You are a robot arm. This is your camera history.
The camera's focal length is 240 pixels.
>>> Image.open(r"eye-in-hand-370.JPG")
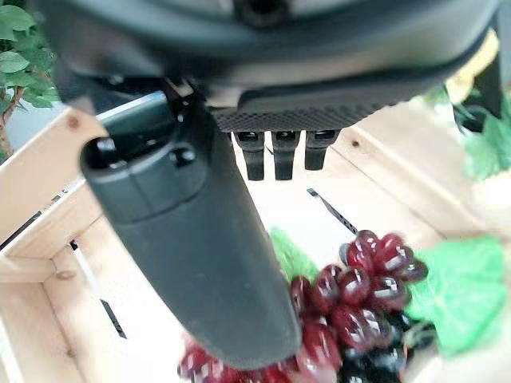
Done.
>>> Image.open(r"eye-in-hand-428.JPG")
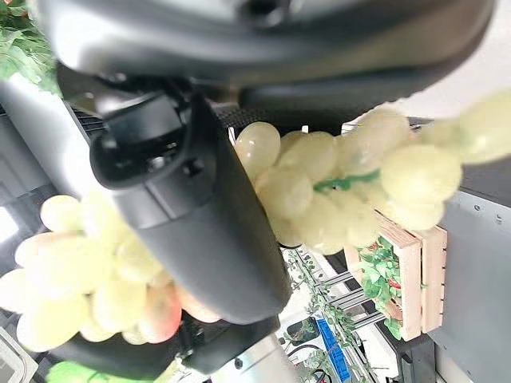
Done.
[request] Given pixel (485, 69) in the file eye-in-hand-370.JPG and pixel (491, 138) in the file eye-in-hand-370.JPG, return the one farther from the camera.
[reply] pixel (491, 138) in the file eye-in-hand-370.JPG
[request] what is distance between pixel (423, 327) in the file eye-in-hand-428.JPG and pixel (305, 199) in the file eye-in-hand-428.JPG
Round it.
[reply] The distance is about 91 cm.
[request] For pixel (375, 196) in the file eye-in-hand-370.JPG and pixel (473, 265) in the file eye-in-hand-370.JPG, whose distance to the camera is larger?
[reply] My answer is pixel (375, 196) in the file eye-in-hand-370.JPG.
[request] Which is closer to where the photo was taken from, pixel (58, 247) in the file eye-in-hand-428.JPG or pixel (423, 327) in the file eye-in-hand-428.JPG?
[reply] Pixel (58, 247) in the file eye-in-hand-428.JPG, by the look of it.
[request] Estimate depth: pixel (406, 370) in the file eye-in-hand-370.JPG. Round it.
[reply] That's 16 cm.
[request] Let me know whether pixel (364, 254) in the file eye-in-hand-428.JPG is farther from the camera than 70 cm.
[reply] Yes.
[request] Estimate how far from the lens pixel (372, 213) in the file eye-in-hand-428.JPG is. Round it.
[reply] Roughly 10 cm.
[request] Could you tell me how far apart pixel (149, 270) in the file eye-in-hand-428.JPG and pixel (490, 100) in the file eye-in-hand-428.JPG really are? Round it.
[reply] It comes to 14 cm.
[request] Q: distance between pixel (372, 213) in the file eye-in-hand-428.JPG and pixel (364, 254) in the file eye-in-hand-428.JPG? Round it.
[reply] Approximately 93 cm.
